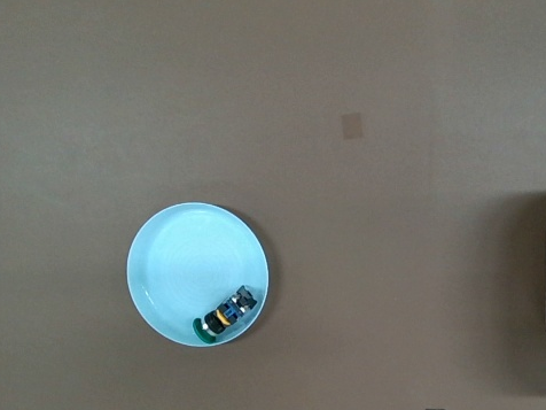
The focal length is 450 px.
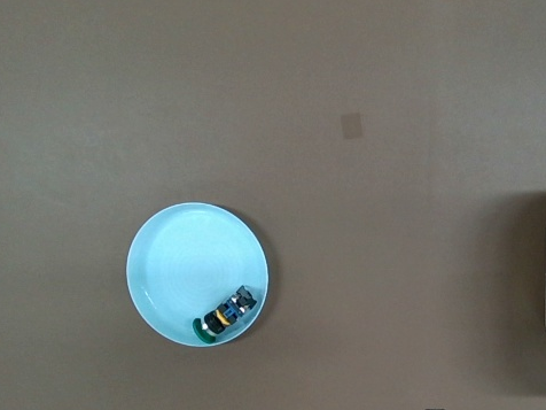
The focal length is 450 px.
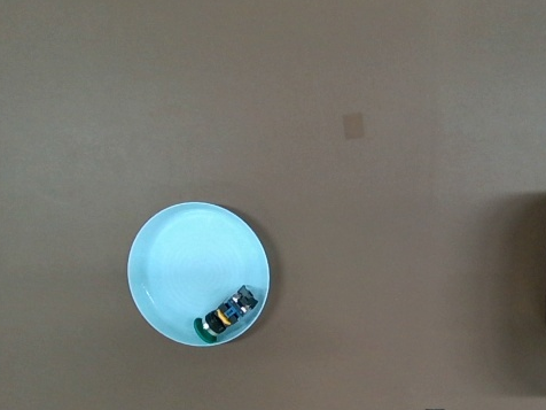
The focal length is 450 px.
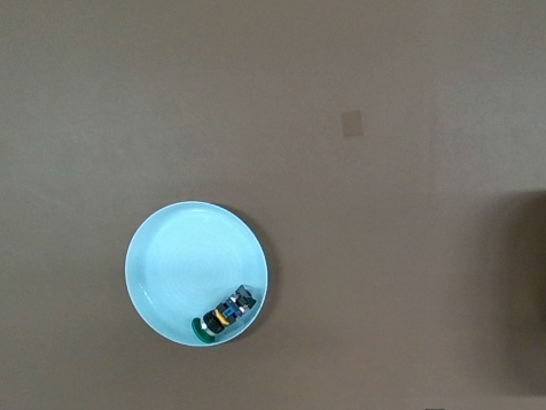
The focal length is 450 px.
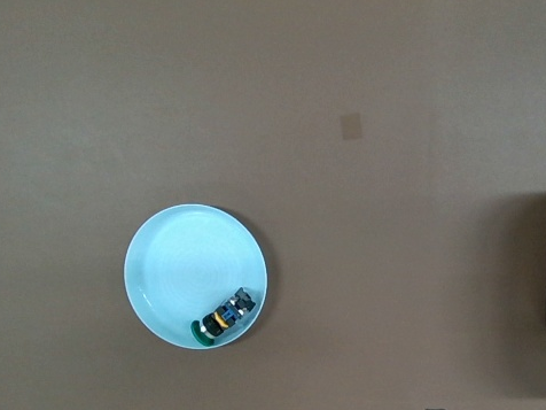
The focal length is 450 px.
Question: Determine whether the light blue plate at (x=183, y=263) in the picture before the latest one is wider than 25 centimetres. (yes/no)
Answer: No.

